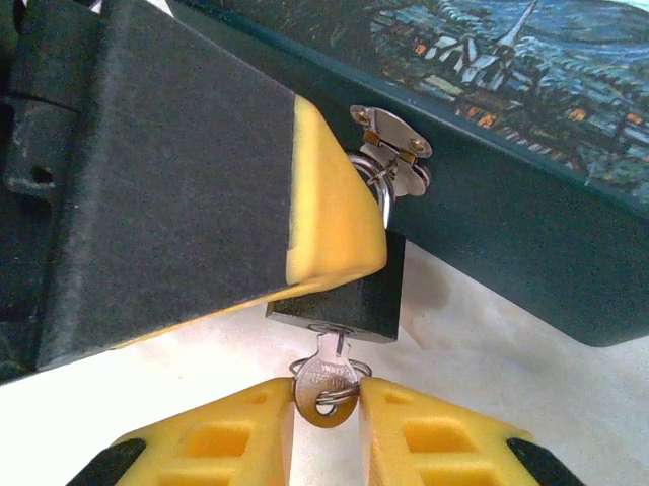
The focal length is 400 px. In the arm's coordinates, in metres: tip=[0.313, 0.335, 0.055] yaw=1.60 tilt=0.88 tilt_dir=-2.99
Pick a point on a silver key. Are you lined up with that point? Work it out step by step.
Silver key: pixel (328, 377)
Spot straight below the gripper: (327, 397)
Offset right in the picture: about 0.001 m
Offset up in the picture: about 0.005 m
Picture right, in the arm's axes = (cos(yaw), sin(yaw)) = (cos(1.60), sin(1.60)) = (-0.029, 1.000)
Picture up, in the arm's axes = (-sin(yaw), cos(yaw)) = (-1.000, -0.029)
Move = offset right * picture right + offset up * picture up = 0.001 * (-0.029, 1.000) + 0.005 * (-1.000, -0.029) = (-0.005, 0.001) m
Goal = tip + move = (0.313, 0.335) + (-0.005, 0.001) = (0.308, 0.336) m
Distance to move = sqrt((-0.005)^2 + 0.001^2) = 0.005 m
Lined up (within 0.02 m)? 0.005 < 0.02, so yes
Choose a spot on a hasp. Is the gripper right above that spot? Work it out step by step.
Hasp: pixel (391, 152)
Spot straight below the gripper: (327, 397)
Offset right in the picture: about 0.020 m
Offset up in the picture: about 0.061 m
Picture right, in the arm's axes = (cos(yaw), sin(yaw)) = (cos(1.60), sin(1.60)) = (-0.029, 1.000)
Picture up, in the arm's axes = (-sin(yaw), cos(yaw)) = (-1.000, -0.029)
Move = offset right * picture right + offset up * picture up = 0.020 * (-0.029, 1.000) + 0.061 * (-1.000, -0.029) = (-0.062, 0.018) m
Goal = tip + move = (0.313, 0.335) + (-0.062, 0.018) = (0.251, 0.353) m
Distance to move = sqrt((-0.062)^2 + 0.018^2) = 0.065 m
Lined up (within 0.02 m)? 0.065 >= 0.02, so no
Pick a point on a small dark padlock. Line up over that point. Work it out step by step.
Small dark padlock: pixel (355, 301)
Spot straight below the gripper: (327, 397)
Offset right in the picture: about 0.008 m
Offset up in the picture: about 0.022 m
Picture right, in the arm's axes = (cos(yaw), sin(yaw)) = (cos(1.60), sin(1.60)) = (-0.029, 1.000)
Picture up, in the arm's axes = (-sin(yaw), cos(yaw)) = (-1.000, -0.029)
Move = offset right * picture right + offset up * picture up = 0.008 * (-0.029, 1.000) + 0.022 * (-1.000, -0.029) = (-0.022, 0.007) m
Goal = tip + move = (0.313, 0.335) + (-0.022, 0.007) = (0.291, 0.342) m
Distance to move = sqrt((-0.022)^2 + 0.007^2) = 0.023 m
Lined up to begin with (within 0.02 m)? 0.023 >= 0.02, so no
